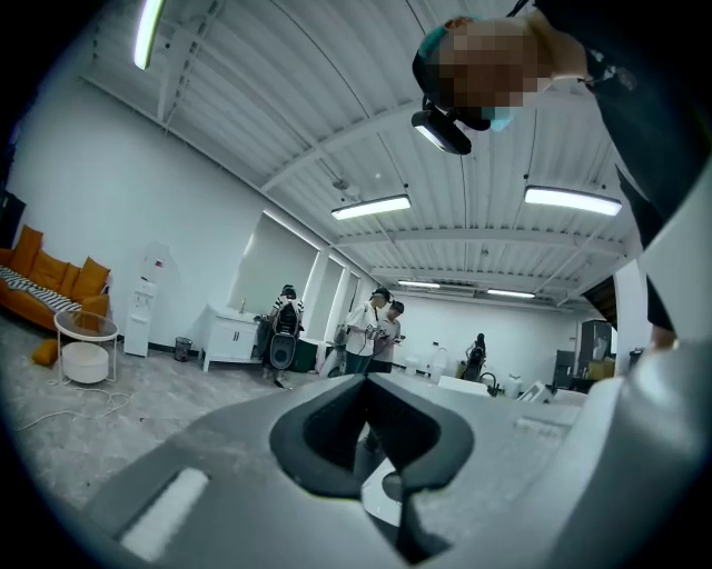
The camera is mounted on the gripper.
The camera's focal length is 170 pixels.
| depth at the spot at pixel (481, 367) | 9.7 feet |
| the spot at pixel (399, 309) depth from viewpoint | 7.0 feet |
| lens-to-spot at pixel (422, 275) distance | 13.0 feet |
